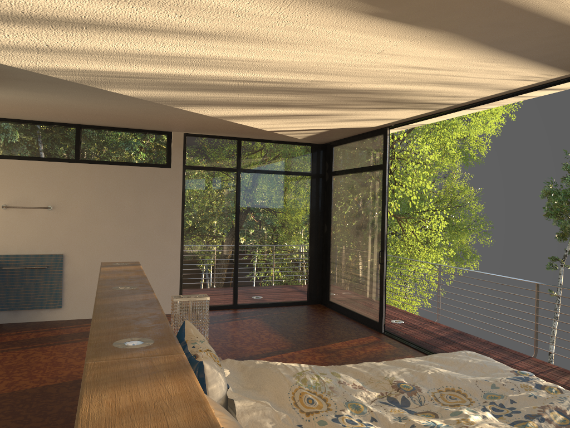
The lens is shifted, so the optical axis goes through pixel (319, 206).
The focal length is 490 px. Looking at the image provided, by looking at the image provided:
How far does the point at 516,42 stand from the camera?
2267 mm

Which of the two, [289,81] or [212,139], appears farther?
[212,139]

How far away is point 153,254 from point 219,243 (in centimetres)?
92

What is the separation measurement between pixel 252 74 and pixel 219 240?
4.99 metres

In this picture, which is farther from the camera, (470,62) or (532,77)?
(532,77)

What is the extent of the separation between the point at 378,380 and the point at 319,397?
1.59 feet

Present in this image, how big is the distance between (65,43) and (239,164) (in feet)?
18.4

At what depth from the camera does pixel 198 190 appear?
6.93 metres

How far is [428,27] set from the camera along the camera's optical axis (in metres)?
1.86

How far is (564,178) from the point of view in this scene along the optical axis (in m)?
21.2

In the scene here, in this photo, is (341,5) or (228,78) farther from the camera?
(228,78)

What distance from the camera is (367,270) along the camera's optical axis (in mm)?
6324

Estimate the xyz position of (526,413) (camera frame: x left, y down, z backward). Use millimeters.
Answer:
(-928, 927, -2210)

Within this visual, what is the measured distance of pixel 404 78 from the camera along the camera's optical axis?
112 inches

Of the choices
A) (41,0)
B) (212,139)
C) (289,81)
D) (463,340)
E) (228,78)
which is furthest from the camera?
(212,139)

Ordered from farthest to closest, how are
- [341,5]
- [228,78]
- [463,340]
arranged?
[463,340], [228,78], [341,5]

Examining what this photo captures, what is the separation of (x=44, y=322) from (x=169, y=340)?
5.14 m

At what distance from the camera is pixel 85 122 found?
5.80m

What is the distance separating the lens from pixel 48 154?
6.18 m

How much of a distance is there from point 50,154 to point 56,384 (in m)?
3.29

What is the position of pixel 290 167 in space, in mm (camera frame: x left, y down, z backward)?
(433, -593, -7464)

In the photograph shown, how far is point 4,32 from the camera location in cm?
140

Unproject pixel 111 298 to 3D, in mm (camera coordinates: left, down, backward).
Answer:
(1103, 488, -2603)
